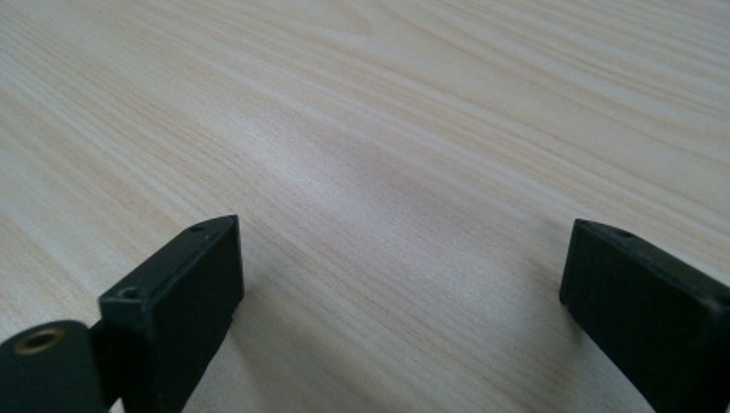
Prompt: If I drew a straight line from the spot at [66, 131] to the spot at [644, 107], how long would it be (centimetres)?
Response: I get 20.3 centimetres.

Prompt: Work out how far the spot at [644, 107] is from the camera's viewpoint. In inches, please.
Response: Roughly 5.2 inches.

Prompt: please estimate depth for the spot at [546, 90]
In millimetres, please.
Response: Its depth is about 137 millimetres.

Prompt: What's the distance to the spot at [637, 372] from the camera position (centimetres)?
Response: It's 6.7 centimetres away.

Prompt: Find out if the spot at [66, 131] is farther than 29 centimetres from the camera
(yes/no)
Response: No

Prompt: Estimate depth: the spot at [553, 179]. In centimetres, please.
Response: Its depth is about 12.0 centimetres.

